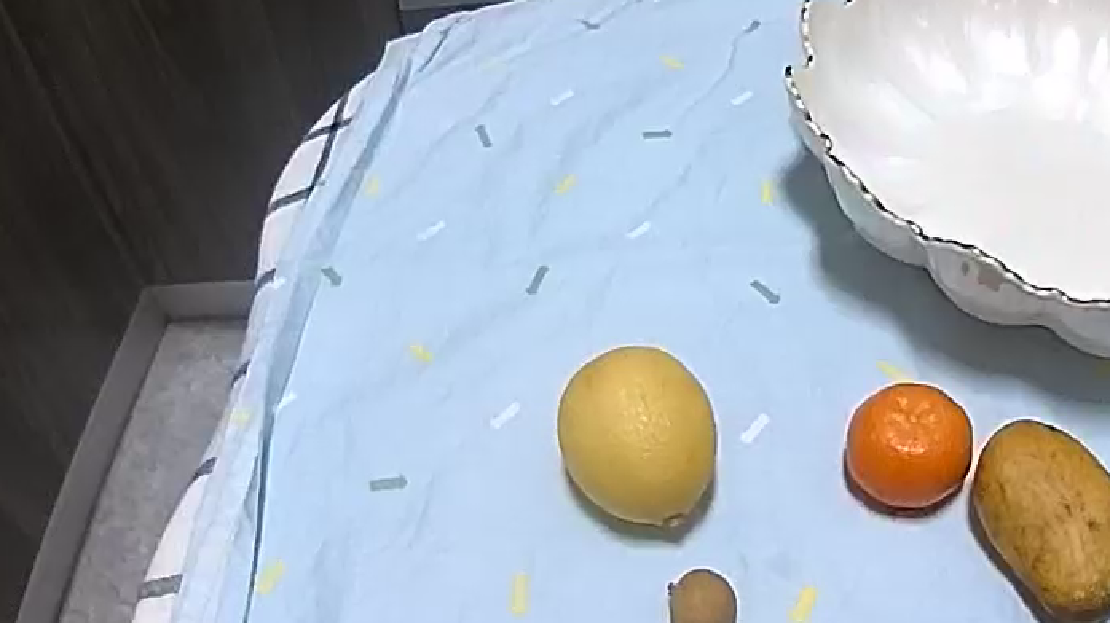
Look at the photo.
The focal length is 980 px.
Width-wise, the lemon seen at (633,413) comes in at 52 millimeters.
The distance from the camera to the lemon seen at (633,413) is 317 millimeters.
From where the picture was taken, the white scalloped bowl seen at (1104,161) is about 461 millimeters away.
